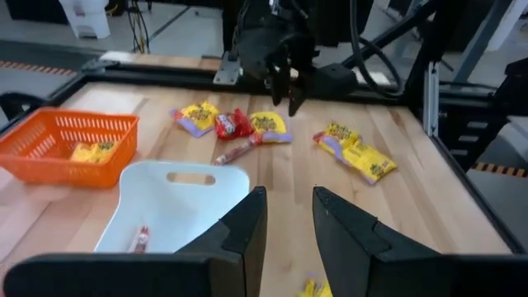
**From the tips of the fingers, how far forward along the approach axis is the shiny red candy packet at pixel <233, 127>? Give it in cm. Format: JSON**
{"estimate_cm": 35.8}

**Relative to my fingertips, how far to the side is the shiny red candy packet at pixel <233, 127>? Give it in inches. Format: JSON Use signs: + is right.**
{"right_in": -2.7}

